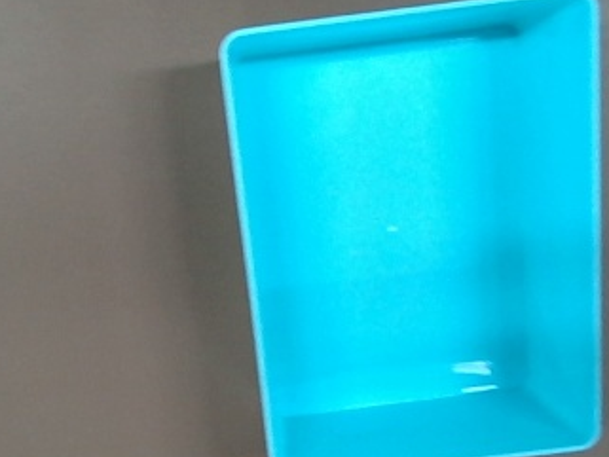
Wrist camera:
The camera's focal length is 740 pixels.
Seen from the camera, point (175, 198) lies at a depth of 58.2 cm.
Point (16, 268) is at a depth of 57.4 cm.
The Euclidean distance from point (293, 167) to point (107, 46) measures 17.1 cm.
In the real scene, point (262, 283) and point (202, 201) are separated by 8.3 cm, point to point.
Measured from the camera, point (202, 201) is 58.5 cm away.
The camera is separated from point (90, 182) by 57.2 cm.
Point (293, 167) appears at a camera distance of 58.8 cm.
